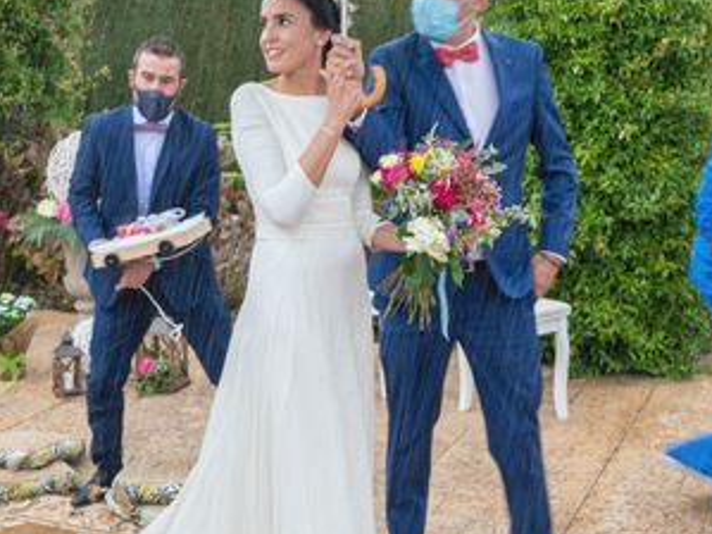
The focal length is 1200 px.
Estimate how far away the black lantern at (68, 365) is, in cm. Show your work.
Opposite edges: (67, 332), (69, 398)
Actual size ~ 35.8 cm
Size in pixels = sqrt((69 - 67)**2 + (398 - 332)**2) = 66 px
Depth = focal length * actual size / size in pixels = 1200 * 35.8 / 66 = 650.9 cm
